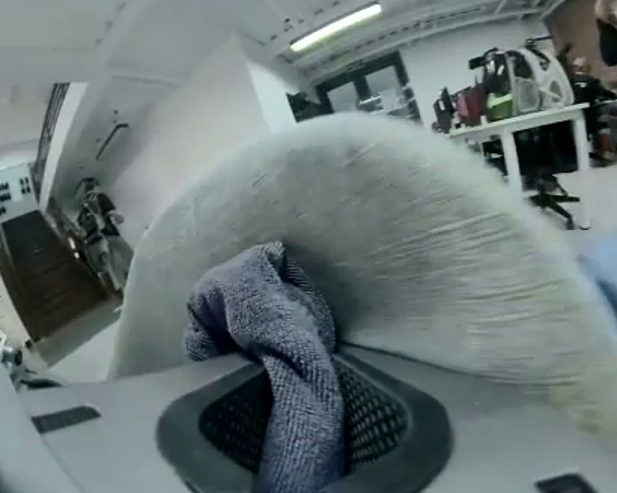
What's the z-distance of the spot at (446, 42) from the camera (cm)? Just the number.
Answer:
294
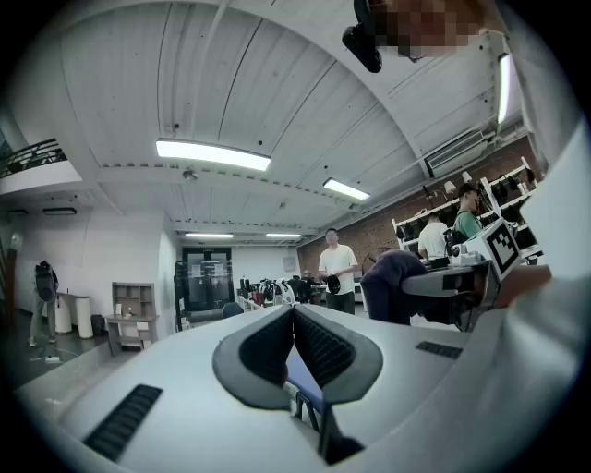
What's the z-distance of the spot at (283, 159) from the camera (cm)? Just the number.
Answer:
196
